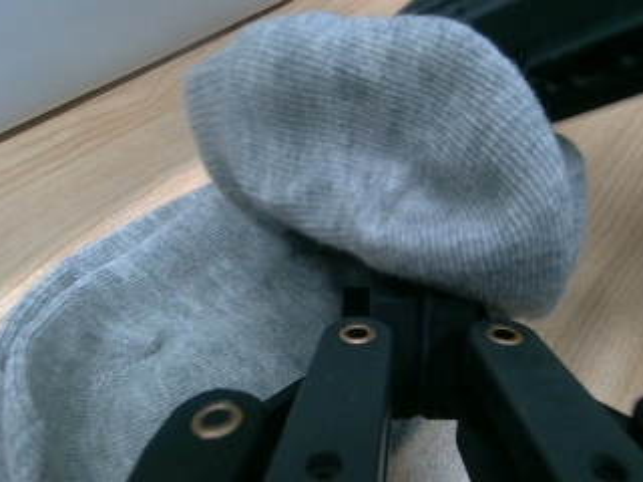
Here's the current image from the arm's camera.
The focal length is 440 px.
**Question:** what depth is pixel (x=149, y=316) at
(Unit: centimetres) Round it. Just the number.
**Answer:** 9

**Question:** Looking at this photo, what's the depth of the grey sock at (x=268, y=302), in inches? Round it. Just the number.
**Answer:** 4

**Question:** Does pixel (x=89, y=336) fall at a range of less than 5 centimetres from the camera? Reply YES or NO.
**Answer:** NO

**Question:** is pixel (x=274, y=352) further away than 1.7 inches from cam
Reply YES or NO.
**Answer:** YES

